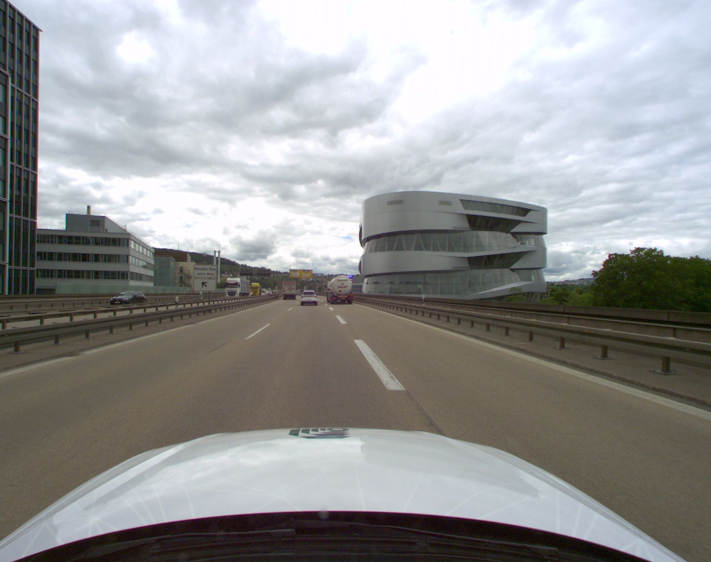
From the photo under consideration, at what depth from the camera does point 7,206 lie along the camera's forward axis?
44553mm

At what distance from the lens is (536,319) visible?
10.8 metres

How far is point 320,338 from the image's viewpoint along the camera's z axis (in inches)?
470

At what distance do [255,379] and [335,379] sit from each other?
142cm

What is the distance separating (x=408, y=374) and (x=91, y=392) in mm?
5319

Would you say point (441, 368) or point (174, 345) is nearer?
point (441, 368)

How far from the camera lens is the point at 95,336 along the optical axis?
11.0 m

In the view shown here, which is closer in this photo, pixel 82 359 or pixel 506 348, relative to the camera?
pixel 82 359

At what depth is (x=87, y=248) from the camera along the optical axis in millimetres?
73418

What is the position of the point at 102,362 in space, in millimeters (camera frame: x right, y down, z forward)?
(-5583, 1776, 7388)

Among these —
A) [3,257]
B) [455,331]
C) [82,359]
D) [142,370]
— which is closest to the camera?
[142,370]

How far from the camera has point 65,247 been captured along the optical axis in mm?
71799

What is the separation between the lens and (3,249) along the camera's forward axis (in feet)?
144

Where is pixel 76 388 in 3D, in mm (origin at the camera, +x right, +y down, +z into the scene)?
(-4550, 1724, 5407)

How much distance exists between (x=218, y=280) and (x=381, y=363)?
19.4 meters

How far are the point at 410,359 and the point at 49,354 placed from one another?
8.60m

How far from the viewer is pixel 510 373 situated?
7.04 metres

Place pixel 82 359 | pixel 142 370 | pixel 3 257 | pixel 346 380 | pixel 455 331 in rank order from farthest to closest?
pixel 3 257, pixel 455 331, pixel 82 359, pixel 142 370, pixel 346 380

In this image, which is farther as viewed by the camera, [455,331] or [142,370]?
[455,331]

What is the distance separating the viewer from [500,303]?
14.6 metres

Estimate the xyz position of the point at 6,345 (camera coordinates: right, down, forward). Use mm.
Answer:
(-8807, 1616, 8193)

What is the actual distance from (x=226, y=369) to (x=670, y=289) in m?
102

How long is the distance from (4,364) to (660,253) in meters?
109
